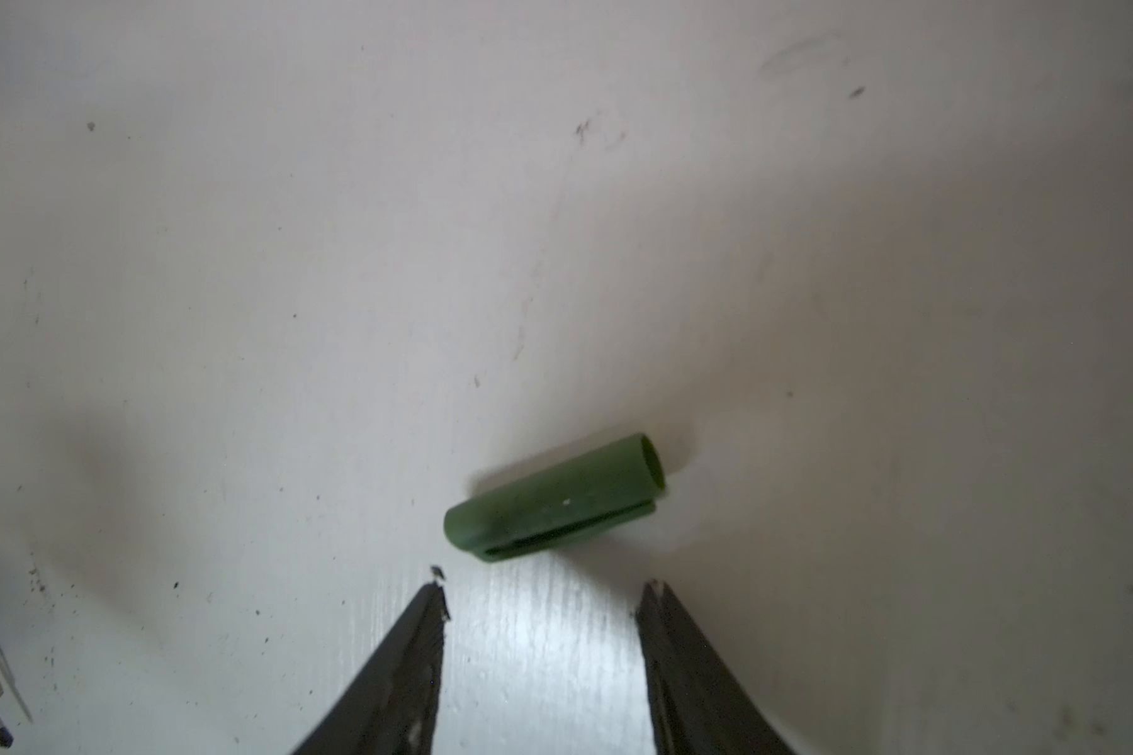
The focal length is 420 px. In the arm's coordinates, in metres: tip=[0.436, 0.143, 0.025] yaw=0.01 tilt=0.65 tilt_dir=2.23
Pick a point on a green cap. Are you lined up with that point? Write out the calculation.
Green cap: pixel (555, 501)
Going straight down, the gripper lands at: (565, 577)
Gap right in the image ≈ 0.001 m
Gap up in the image ≈ 0.021 m
Image right, in the arm's axes = (cos(yaw), sin(yaw)) = (cos(0.01), sin(0.01)) = (1.000, 0.010)
Image up, in the arm's axes = (-sin(yaw), cos(yaw)) = (-0.010, 1.000)
Move = gap right * image right + gap up * image up = 0.001 * (1.000, 0.010) + 0.021 * (-0.010, 1.000) = (0.001, 0.021) m
New position = tip + move = (0.436, 0.143) + (0.001, 0.021) = (0.437, 0.164) m
Length of the move = sqrt(0.001^2 + 0.021^2) = 0.021 m
Lined up (within 0.02 m)? 0.021 >= 0.02, so no
